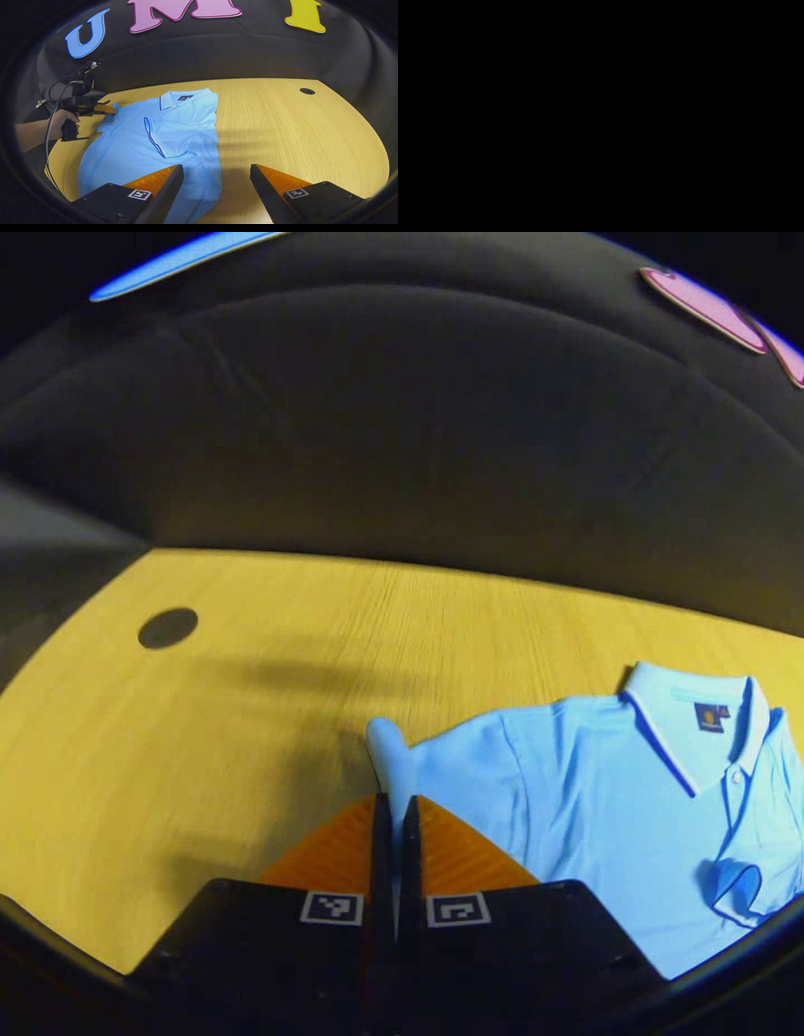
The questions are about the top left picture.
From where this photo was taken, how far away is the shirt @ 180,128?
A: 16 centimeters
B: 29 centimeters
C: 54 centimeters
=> B
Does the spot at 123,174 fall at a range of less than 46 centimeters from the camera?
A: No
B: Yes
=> B
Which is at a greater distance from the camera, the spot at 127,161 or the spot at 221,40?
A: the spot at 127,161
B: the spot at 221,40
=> B
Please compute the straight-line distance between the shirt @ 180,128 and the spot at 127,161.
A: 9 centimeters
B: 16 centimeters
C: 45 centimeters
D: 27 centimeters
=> B
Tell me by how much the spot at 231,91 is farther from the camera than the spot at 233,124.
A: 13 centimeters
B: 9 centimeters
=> A
